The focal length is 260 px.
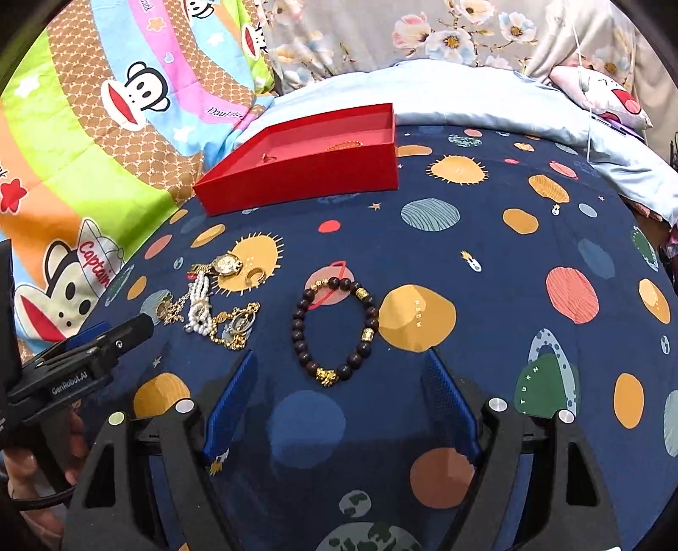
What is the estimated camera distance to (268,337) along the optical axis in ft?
0.526

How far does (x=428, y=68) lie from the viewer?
2.449 ft

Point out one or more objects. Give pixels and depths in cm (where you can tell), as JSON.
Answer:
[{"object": "dark bead bracelet", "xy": [334, 328]}, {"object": "red tray", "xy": [305, 180], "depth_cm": 24.6}, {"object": "pale blue blanket", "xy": [487, 93], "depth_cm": 46.9}]

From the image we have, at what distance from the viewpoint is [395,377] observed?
12.5 centimetres

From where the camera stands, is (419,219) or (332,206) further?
(332,206)

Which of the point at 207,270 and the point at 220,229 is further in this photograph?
the point at 220,229

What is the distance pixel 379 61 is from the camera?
83.9 cm

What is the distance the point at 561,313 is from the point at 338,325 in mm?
142

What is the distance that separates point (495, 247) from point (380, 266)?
87 millimetres

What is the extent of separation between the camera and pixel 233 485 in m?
0.098

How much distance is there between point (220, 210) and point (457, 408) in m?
0.319

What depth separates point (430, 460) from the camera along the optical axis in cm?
9.4

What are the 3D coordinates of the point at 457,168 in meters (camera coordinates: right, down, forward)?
(0.130, -0.131, 0.253)

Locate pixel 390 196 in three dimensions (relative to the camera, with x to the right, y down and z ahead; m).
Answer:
(0.046, -0.085, 0.236)

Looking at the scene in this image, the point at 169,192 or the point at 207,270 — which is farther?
the point at 169,192

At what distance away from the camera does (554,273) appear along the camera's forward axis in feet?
0.454

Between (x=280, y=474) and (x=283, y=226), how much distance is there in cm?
20.5

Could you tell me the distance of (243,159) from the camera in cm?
36.4
